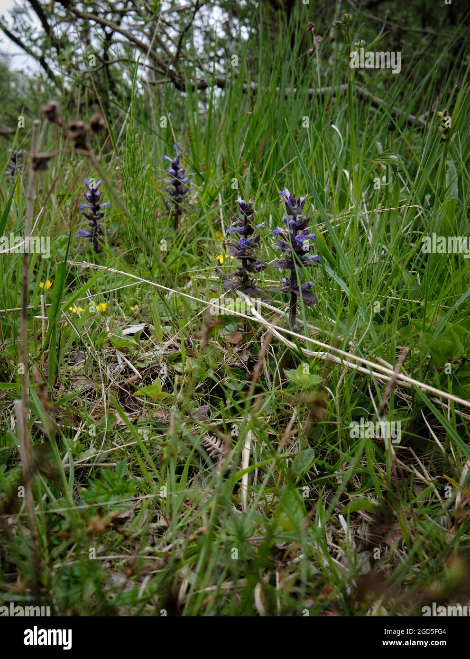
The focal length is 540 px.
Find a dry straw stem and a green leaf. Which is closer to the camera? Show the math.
Dry straw stem: pixel (24, 375), depth ≈ 36.6 cm
Green leaf: pixel (303, 377), depth ≈ 47.5 cm
Comparison: 36.6 < 47.5
Closer to the camera: dry straw stem
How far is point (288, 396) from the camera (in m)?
0.525
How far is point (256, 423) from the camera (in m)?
0.494
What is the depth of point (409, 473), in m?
0.479
